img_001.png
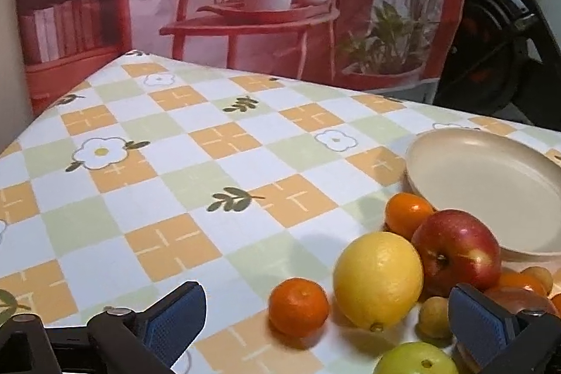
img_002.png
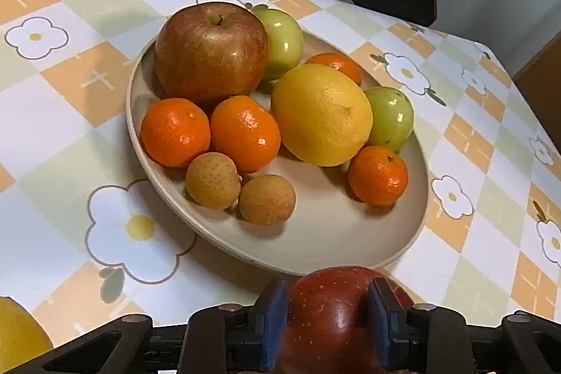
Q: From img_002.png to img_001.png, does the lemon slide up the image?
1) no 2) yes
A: 1) no
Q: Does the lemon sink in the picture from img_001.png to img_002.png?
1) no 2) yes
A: 1) no
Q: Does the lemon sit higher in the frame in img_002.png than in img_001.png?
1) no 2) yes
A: 2) yes
